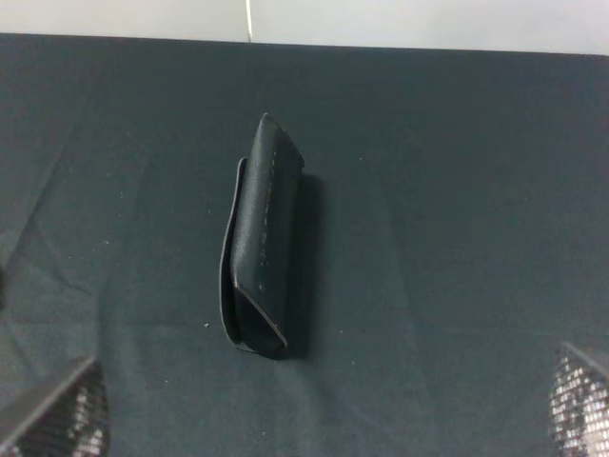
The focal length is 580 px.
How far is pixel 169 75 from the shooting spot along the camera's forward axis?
619mm

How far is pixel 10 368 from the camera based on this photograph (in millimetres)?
395

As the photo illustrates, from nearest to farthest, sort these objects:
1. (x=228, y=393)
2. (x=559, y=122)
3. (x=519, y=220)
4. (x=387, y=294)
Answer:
(x=228, y=393)
(x=387, y=294)
(x=519, y=220)
(x=559, y=122)

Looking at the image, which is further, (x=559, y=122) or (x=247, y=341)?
(x=559, y=122)

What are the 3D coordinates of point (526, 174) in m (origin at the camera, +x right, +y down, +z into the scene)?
(0.199, -0.050, 0.528)

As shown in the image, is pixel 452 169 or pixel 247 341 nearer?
pixel 247 341

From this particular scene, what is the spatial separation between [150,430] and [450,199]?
0.999 feet

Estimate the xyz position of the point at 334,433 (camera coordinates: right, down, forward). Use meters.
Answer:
(0.018, 0.130, 0.371)

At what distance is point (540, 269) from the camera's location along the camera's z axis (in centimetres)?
45.8

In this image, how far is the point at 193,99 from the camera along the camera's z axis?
0.593 meters

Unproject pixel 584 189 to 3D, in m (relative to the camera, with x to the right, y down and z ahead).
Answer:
(0.245, -0.035, 0.517)

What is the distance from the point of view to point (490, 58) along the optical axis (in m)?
0.652

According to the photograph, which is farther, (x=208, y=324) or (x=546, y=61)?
(x=546, y=61)

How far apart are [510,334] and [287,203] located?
0.189 m

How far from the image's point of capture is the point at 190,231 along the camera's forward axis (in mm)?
477

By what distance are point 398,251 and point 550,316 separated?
12.1 cm

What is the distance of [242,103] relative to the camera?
0.592 meters

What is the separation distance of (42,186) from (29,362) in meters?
0.173

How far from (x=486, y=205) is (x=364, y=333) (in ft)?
0.563

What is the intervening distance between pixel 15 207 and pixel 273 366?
0.264 m

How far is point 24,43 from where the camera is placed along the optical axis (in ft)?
2.131

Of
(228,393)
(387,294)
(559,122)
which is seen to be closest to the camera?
(228,393)

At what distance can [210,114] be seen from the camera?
578 millimetres
